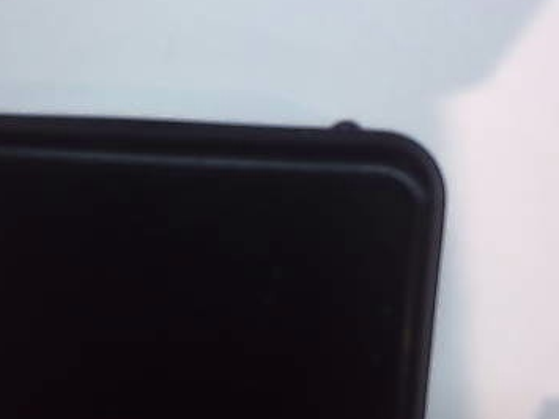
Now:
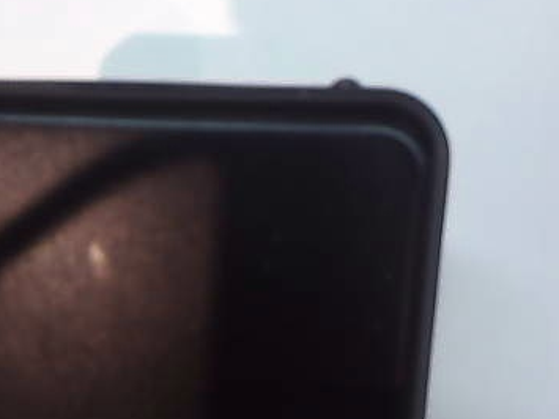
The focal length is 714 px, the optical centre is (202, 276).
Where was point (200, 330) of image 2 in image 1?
moved
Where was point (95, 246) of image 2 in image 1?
moved
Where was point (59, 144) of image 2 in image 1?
moved
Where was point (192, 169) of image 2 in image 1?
moved
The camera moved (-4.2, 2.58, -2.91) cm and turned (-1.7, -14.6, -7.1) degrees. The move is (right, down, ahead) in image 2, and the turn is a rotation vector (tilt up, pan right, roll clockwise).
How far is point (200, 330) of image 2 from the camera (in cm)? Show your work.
Match in image 1: it moved, so can't triangulate
Estimated depth: about 8.0 cm
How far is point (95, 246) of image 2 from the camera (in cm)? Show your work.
Match in image 1: it moved, so can't triangulate
Estimated depth: about 7.9 cm
